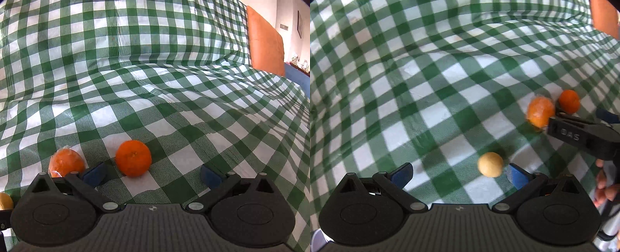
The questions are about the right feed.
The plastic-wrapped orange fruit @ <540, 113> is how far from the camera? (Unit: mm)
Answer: 155
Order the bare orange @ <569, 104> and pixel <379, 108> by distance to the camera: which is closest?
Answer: bare orange @ <569, 104>
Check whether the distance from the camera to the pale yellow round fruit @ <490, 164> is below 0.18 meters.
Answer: yes
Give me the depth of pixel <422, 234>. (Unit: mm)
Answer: 42
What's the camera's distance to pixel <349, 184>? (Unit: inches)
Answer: 2.8
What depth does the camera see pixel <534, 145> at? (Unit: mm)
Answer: 160
